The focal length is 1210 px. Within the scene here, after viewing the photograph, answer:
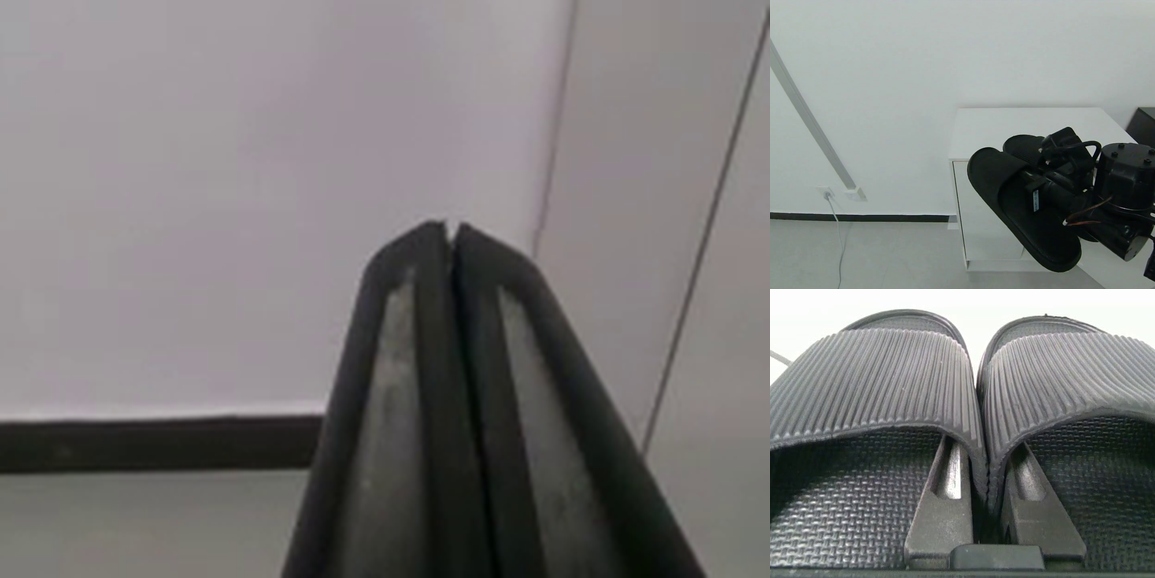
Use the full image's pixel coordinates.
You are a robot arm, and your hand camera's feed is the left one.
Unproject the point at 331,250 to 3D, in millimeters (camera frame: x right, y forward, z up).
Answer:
(-44, 960, 30)

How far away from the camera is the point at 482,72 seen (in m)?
0.847

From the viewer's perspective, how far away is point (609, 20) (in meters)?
0.722

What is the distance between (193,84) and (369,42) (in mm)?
124

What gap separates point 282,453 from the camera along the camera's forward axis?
3.662ft

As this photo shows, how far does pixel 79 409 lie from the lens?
1078 millimetres

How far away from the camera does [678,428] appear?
2.187ft

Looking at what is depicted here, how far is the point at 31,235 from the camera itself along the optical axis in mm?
928

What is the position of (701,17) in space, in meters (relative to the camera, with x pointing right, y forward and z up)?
(0.144, 0.561, 0.124)

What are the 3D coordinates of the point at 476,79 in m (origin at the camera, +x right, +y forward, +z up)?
(0.062, 0.852, 0.146)

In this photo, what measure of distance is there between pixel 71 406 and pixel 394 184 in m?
0.376

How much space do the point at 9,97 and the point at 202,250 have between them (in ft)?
0.635

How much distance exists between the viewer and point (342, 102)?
0.858 meters

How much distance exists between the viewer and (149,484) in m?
1.128

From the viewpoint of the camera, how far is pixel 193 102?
850 mm
